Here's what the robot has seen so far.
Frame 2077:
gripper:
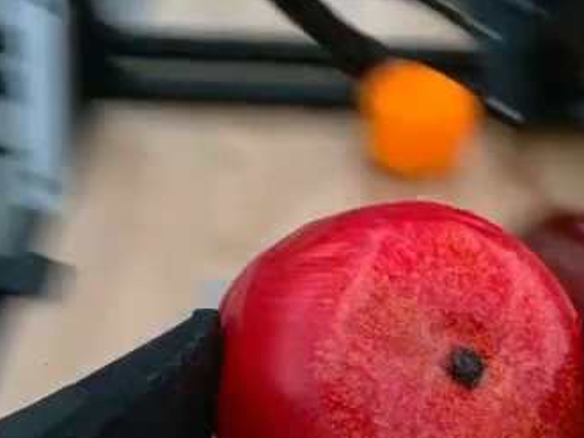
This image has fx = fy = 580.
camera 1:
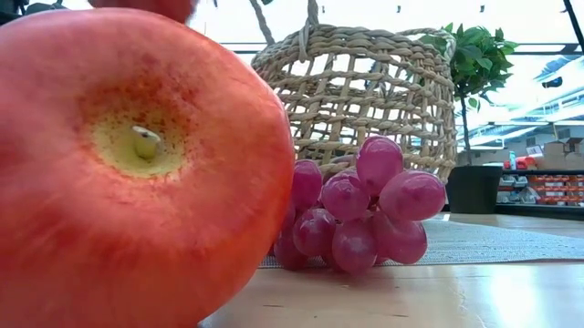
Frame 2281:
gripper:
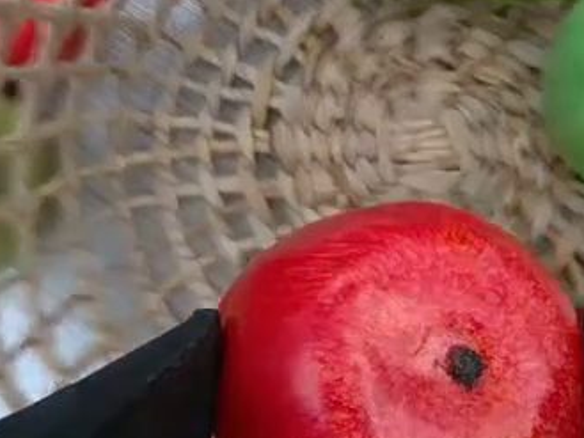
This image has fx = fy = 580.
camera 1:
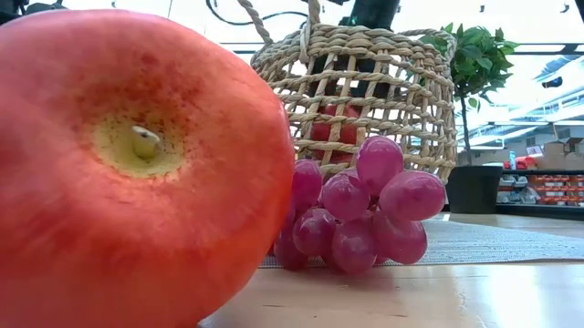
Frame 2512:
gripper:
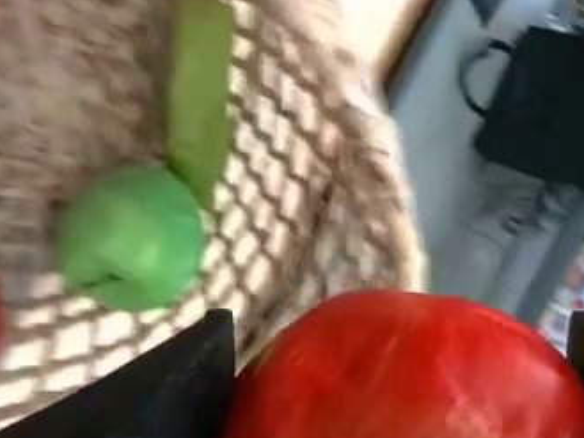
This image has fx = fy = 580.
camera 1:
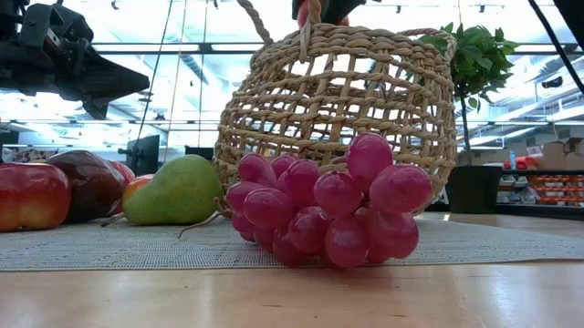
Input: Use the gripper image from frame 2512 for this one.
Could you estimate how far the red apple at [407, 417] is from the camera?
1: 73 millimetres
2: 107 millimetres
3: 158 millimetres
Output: 1
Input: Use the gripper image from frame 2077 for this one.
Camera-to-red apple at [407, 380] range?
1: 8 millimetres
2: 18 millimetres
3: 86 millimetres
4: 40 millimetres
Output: 3
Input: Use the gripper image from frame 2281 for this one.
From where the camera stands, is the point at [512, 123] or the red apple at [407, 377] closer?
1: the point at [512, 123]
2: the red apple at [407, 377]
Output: 2
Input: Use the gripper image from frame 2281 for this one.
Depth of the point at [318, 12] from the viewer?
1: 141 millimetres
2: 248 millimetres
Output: 2
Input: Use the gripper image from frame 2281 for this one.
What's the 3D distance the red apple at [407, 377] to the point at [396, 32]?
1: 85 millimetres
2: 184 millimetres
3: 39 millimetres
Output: 2
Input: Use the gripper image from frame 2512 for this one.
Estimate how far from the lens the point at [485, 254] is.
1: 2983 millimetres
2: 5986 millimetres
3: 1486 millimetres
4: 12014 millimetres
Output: 1
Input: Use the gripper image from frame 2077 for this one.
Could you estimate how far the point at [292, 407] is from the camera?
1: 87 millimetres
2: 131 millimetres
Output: 1
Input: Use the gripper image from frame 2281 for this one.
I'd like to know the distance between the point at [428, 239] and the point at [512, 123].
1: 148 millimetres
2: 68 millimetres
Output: 1
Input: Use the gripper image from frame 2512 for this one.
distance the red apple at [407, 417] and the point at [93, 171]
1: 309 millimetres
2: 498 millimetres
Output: 1
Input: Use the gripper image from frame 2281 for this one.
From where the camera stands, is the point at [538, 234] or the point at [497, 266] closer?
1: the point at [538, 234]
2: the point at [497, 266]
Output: 2
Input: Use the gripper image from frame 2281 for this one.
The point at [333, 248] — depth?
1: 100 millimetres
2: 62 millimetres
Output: 1
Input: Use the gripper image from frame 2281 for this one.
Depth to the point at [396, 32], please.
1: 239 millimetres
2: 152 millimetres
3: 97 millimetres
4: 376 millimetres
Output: 1
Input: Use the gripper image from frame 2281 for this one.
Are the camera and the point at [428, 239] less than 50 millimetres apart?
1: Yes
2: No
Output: 2
